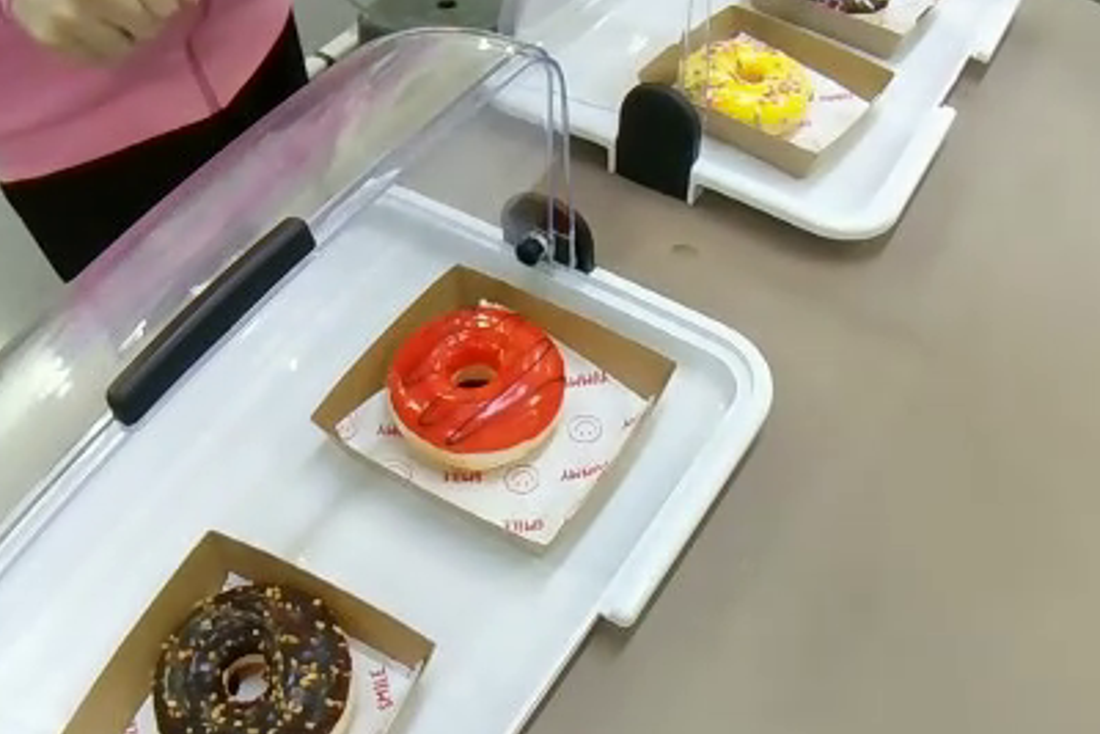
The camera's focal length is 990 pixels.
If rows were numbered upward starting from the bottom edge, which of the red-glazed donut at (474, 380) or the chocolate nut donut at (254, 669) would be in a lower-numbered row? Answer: The chocolate nut donut.
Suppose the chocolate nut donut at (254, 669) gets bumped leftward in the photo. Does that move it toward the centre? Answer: No.
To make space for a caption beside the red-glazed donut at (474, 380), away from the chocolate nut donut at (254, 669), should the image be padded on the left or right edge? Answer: Right.
